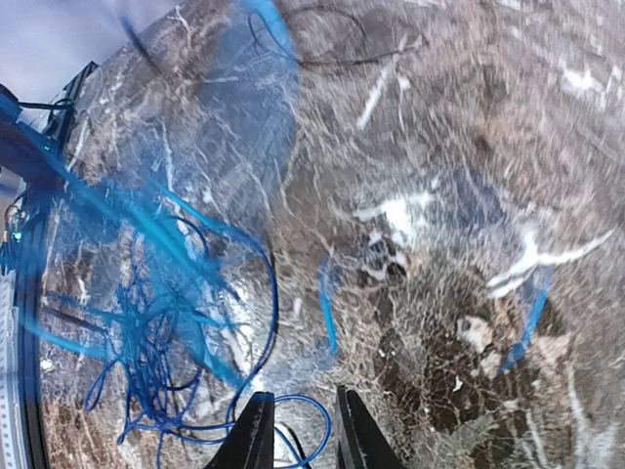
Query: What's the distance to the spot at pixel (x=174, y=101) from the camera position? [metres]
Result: 0.264 m
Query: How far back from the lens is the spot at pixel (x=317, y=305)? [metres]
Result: 0.153 m
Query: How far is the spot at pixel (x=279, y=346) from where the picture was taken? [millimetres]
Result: 152 mm
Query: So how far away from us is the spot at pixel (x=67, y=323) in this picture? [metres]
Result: 0.220 m
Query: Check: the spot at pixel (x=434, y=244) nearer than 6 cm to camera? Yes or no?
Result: no
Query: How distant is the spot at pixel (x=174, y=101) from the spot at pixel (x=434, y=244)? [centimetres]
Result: 24.3 cm
